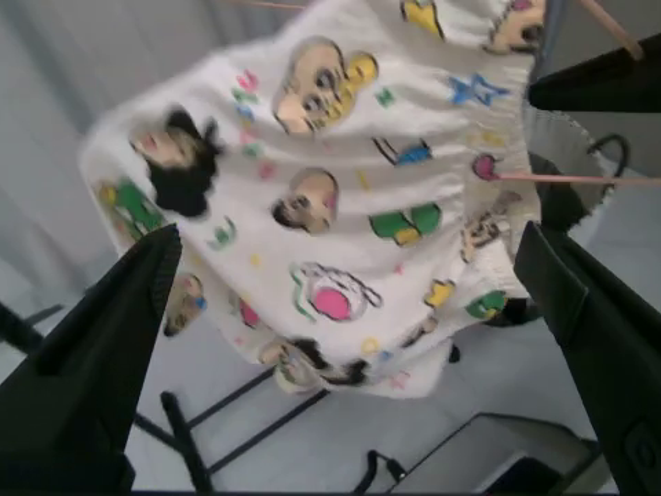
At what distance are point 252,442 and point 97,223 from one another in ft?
2.843

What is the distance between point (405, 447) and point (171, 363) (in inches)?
28.32

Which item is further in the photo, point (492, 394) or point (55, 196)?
point (55, 196)

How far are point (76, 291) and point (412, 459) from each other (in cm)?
119.4

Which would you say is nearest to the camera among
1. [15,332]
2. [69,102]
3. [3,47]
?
[15,332]

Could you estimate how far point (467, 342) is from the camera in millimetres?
1218

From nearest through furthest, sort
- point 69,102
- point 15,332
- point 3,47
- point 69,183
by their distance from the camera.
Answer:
point 15,332 < point 3,47 < point 69,102 < point 69,183

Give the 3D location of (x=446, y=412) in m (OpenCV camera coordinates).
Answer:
(0.289, 0.410, 1.113)

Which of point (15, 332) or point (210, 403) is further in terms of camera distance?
point (210, 403)

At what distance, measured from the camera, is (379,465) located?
106.2 cm

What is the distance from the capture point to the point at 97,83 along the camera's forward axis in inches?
47.36

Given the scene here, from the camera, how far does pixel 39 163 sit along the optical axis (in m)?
1.238

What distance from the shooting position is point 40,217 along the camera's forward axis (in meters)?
1.336

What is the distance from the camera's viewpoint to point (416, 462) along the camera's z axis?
1.058 m

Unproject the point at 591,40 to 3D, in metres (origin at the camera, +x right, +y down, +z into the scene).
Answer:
(0.837, -0.666, 1.449)

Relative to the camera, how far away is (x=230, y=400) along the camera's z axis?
3.982 ft

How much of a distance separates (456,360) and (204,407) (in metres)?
0.696

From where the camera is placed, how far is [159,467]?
113.4 centimetres

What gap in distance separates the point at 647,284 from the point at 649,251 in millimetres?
120

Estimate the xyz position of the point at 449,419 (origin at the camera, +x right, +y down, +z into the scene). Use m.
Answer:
(0.292, 0.422, 1.100)

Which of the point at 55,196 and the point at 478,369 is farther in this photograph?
the point at 55,196

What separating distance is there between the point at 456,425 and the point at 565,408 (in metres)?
0.260

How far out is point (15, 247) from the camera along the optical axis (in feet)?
4.313
